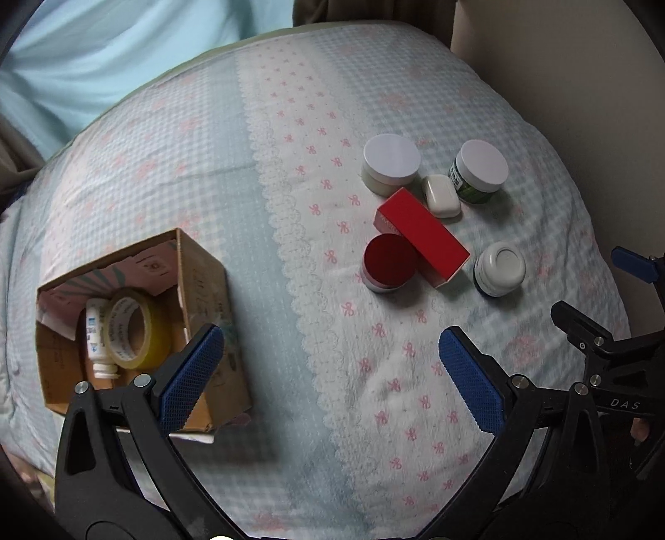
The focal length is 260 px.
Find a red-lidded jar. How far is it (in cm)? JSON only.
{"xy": [389, 257], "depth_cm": 24.2}
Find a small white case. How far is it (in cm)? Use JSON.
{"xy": [439, 192], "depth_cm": 28.5}
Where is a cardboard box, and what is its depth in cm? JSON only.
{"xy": [185, 280], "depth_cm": 18.1}
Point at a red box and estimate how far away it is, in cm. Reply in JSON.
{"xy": [402, 216], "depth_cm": 25.5}
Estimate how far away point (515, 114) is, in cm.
36.8
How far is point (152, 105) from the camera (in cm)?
40.3
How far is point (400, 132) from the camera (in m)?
0.336
